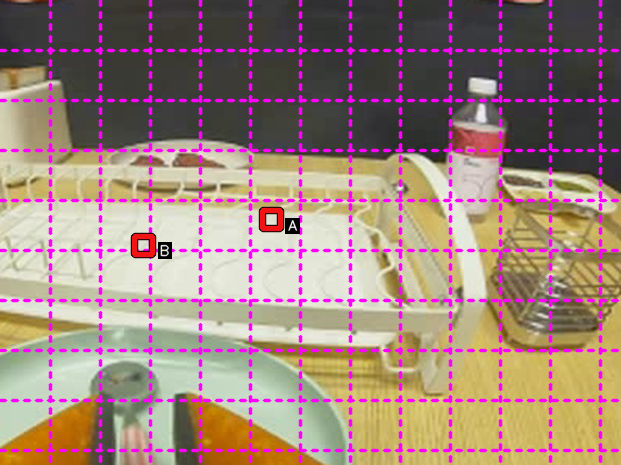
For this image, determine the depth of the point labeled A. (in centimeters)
About 52.4 centimeters

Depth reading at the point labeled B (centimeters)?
About 44.0 centimeters

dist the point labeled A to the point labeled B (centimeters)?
About 14.0 centimeters

